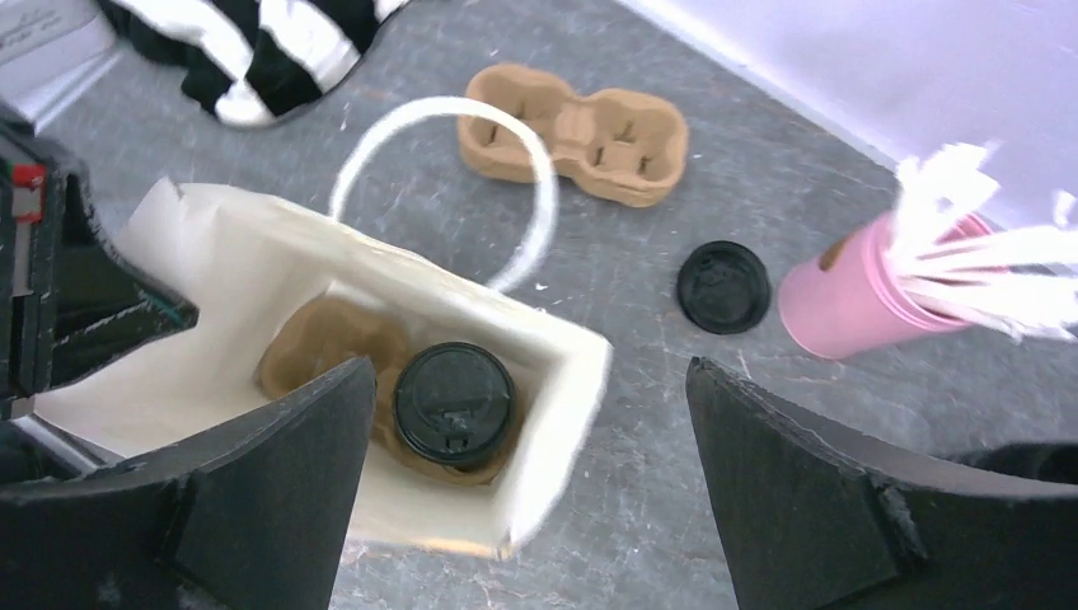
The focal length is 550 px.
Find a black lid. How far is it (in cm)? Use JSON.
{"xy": [723, 289], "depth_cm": 54.7}
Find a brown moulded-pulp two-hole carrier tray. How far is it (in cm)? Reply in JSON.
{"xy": [612, 132], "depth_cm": 55.3}
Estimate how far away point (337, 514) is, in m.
0.120
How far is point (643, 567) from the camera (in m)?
0.492
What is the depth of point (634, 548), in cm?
49.6
